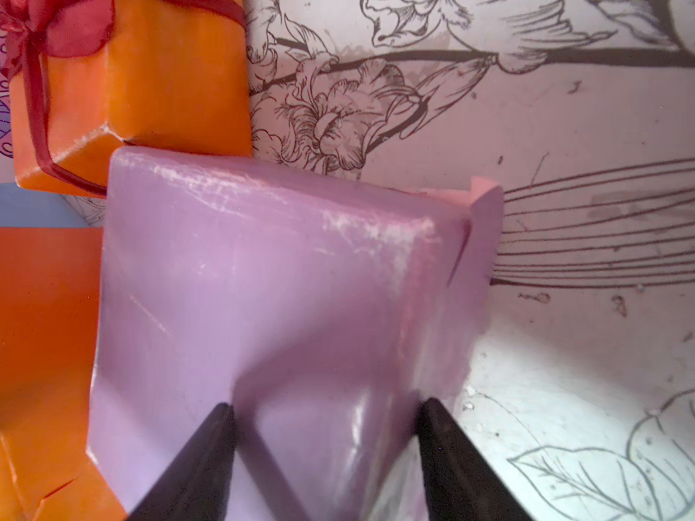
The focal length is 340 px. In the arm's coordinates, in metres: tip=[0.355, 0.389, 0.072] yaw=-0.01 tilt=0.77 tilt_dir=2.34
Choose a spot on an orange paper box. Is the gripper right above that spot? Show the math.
Orange paper box: at (6, 284)
Going straight down, the gripper lands at: (327, 421)
Gap right in the image ≈ -0.201 m
Gap up in the image ≈ 0.025 m
Image right, in the arm's axes = (cos(yaw), sin(yaw)) = (cos(-0.01), sin(-0.01)) = (1.000, -0.010)
Image up, in the arm's axes = (-sin(yaw), cos(yaw)) = (0.010, 1.000)
Move = gap right × image right + gap up × image up = -0.201 × (1.000, -0.010) + 0.025 × (0.010, 1.000) = (-0.201, 0.027) m
Goal = tip + move = (0.355, 0.389) + (-0.201, 0.027) = (0.154, 0.416) m
Distance to move = √((-0.201)² + 0.027²) = 0.203 m
Lined up (within 0.02 m)? 0.203 ≥ 0.02, so no
